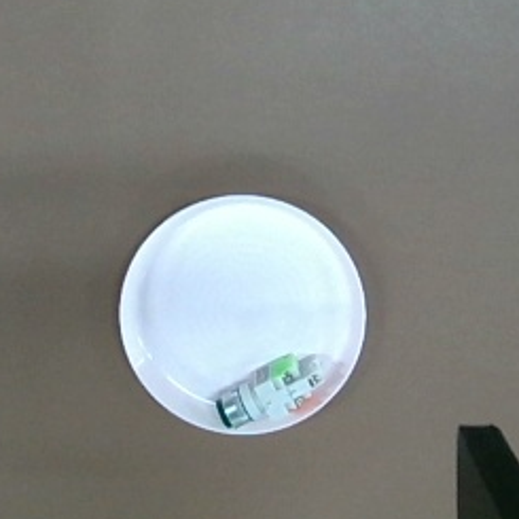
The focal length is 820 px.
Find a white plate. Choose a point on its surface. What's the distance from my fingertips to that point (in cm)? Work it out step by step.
Where the fingertips would meet: at (215, 443), depth ~ 16.4 cm
White plate: at (238, 284), depth ~ 62.6 cm
Forward = object depth - fingertip depth = 62.6 - 16.4 = 46.2 cm
Right of the fingertips ~ -1.3 cm
Down from the fingertips ~ 4.7 cm
Total distance = sqrt(forward**2 + right**2 + down**2) = sqrt(46.2**2 + (-1.3)**2 + 4.7**2) = 46.5 cm
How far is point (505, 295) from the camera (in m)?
0.625
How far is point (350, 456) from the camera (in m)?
0.638
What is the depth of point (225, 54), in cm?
61.1
